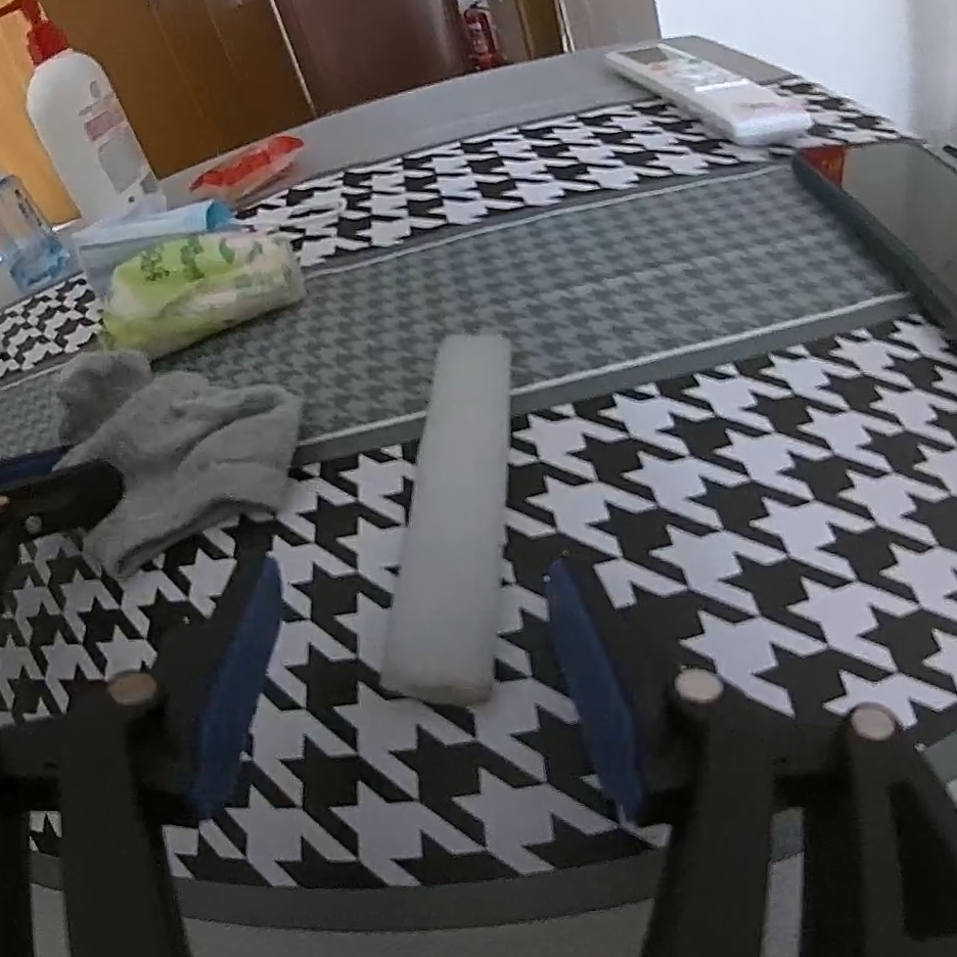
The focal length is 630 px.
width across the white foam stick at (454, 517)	23 mm
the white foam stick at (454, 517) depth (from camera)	142 mm
